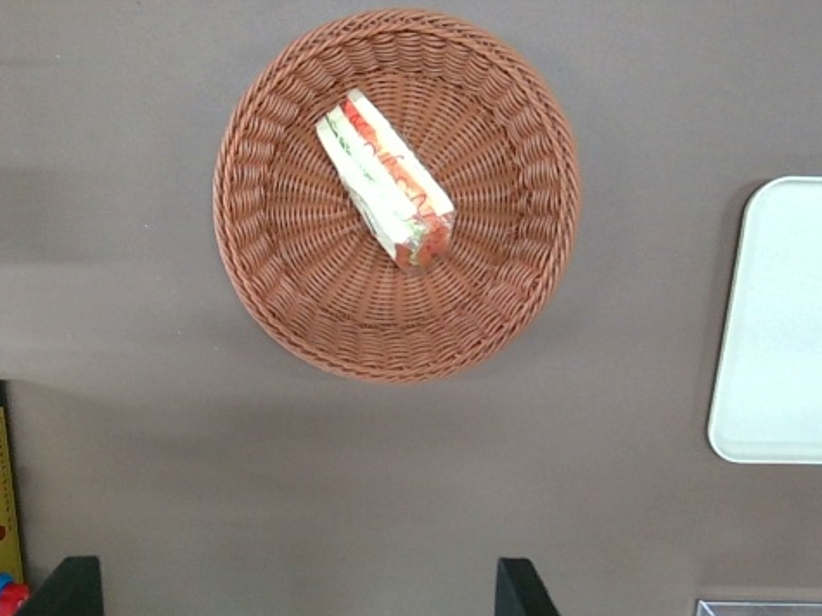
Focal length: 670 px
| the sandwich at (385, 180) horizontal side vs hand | right |
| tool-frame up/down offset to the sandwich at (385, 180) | up by 12.2 cm |
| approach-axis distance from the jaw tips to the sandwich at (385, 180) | 35.4 cm |
